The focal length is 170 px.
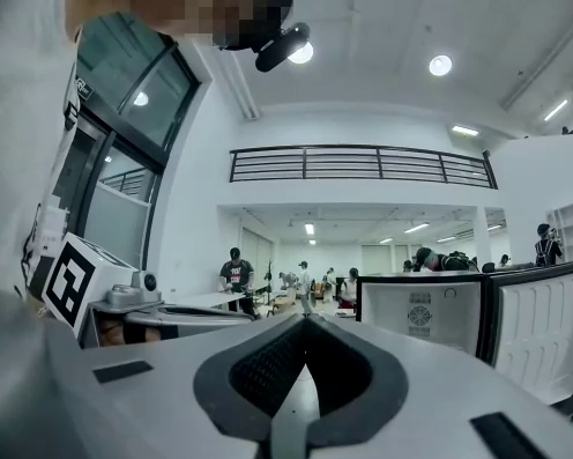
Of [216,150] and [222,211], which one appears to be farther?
[222,211]

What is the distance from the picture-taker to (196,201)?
2.720 meters

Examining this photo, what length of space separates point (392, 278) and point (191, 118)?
3292 millimetres

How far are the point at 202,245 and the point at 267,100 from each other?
129.05 inches

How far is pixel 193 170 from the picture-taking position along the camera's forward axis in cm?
255.4

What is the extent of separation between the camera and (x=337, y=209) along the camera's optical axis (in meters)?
3.539

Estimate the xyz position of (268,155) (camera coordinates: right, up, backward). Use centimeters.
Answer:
(-39.0, 153.1, -348.3)

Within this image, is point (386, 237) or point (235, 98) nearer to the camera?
point (235, 98)

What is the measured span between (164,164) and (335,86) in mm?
3402

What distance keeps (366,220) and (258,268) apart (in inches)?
132.49

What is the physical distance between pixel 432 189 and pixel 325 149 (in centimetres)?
224.6

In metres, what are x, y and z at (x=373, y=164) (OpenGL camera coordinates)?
(1.675, 1.274, -3.026)

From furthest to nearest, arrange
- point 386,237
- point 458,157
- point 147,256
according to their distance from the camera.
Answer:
point 386,237 → point 458,157 → point 147,256

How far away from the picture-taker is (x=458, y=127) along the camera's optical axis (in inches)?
108.28

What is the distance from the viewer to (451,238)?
13.259 ft

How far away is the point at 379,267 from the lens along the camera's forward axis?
16.297 ft

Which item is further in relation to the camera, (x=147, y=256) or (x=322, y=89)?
(x=322, y=89)

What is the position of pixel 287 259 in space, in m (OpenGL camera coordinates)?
(0.011, -0.954, -5.509)

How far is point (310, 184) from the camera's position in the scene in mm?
3064

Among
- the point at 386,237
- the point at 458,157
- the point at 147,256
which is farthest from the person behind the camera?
the point at 386,237

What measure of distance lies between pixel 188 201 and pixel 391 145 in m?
3.893

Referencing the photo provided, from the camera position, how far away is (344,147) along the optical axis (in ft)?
10.428

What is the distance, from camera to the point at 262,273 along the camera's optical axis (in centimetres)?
534.0
